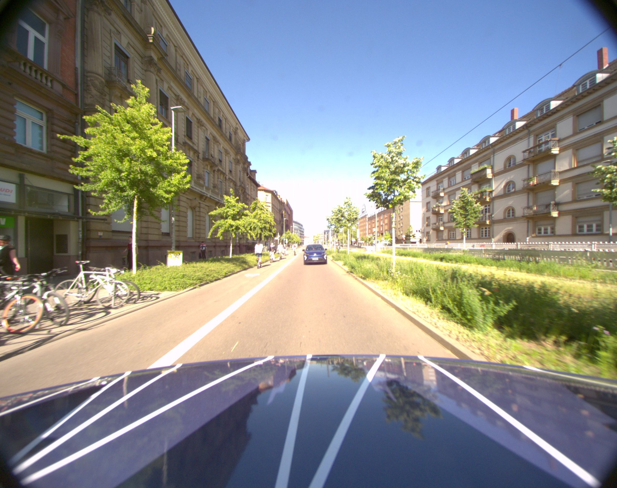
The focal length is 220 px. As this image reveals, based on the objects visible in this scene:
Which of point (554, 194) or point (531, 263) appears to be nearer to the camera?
point (531, 263)

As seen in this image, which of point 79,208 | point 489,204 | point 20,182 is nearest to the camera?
point 20,182

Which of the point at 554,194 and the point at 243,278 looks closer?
the point at 243,278

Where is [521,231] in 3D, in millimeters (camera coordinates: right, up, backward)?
(25021, 1758, -25638)

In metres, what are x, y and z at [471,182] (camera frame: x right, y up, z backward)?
(25.17, 9.88, -33.65)

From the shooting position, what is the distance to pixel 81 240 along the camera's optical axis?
34.0 feet

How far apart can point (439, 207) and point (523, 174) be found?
1742 centimetres

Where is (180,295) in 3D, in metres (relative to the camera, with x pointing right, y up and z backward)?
(-4.44, -1.68, -7.46)

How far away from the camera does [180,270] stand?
8.91 metres

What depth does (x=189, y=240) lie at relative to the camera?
64.3ft

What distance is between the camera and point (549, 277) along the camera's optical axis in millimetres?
10244

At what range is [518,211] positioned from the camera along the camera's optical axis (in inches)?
1020

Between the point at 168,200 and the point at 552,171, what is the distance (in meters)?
33.9

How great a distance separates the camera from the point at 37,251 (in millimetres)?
9312

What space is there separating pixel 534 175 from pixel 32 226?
1583 inches

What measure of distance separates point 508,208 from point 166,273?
36.4 m

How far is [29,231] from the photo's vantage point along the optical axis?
29.5ft

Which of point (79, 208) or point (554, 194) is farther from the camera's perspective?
point (554, 194)

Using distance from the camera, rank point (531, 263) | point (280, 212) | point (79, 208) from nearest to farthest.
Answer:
point (79, 208) < point (531, 263) < point (280, 212)

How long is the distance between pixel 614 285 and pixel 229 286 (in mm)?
14541

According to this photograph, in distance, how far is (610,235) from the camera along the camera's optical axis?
1777 cm

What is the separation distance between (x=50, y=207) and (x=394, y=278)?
604 inches

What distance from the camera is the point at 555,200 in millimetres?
21966
